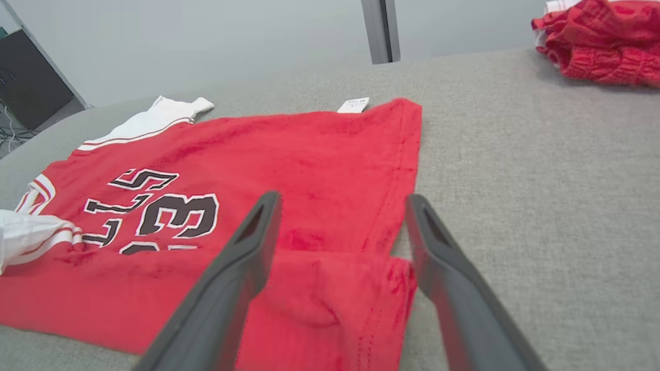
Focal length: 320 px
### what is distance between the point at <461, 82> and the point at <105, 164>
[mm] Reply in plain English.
The segment joining the point at <461, 82> and the point at <105, 164> has a length of 386 millimetres.

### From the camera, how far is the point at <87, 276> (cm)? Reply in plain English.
Looking through the camera, the point at <87, 276> is about 23.2 centimetres away.

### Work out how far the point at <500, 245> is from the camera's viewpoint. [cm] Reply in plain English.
The camera sees the point at <500, 245> at a depth of 17.6 centimetres.

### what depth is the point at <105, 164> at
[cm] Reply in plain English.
Looking through the camera, the point at <105, 164> is about 34.7 centimetres away.

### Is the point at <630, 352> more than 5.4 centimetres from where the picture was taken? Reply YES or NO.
YES

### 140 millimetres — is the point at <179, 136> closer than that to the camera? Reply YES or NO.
NO

